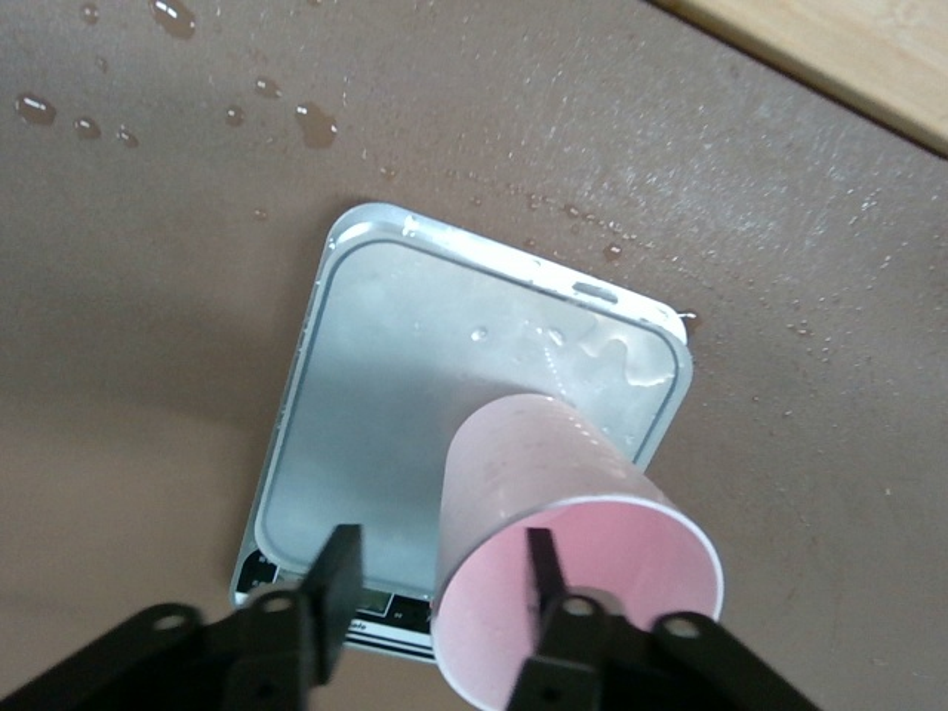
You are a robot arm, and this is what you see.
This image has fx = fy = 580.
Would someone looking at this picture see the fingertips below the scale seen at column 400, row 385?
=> Yes.
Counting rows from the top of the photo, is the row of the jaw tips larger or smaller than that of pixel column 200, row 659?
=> The row number is smaller for the jaw tips.
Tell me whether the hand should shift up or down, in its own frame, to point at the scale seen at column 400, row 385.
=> Go up.
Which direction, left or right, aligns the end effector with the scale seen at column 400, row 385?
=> The scale seen at column 400, row 385? left.
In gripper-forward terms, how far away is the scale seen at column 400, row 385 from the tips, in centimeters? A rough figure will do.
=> 5 cm from the fingertips.
